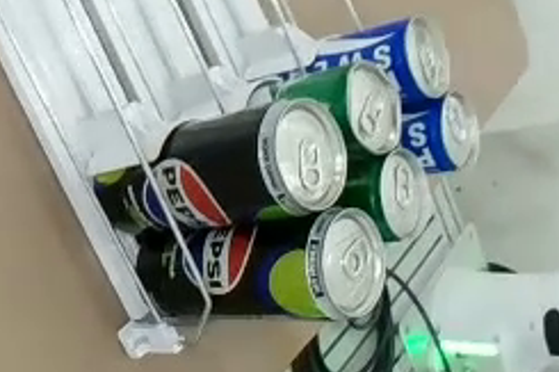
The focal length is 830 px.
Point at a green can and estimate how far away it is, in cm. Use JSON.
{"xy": [359, 90], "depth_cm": 42.6}
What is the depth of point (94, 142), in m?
0.467
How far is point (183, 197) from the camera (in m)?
0.406
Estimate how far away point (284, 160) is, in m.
0.370
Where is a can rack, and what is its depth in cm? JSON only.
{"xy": [126, 19], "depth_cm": 49.9}
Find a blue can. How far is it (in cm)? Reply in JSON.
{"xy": [441, 133], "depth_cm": 48.2}
